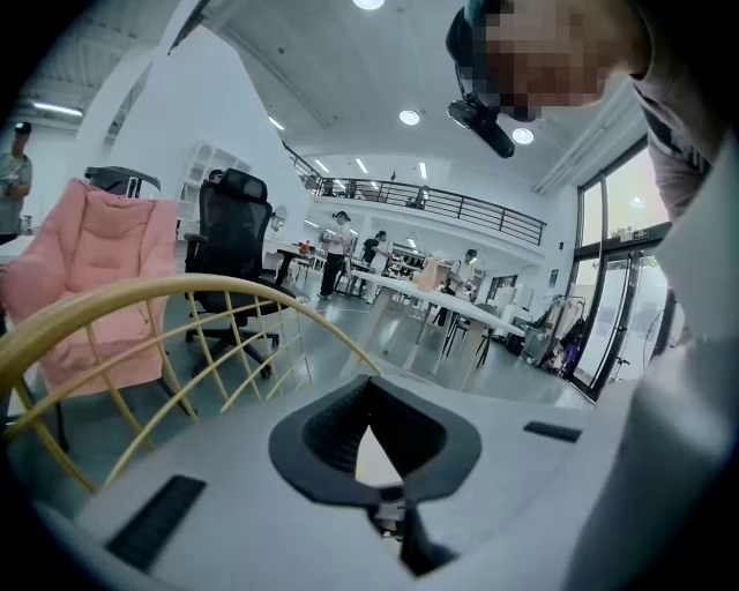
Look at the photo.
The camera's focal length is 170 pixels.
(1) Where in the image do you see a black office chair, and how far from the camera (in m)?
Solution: (x=230, y=230), 0.9 m
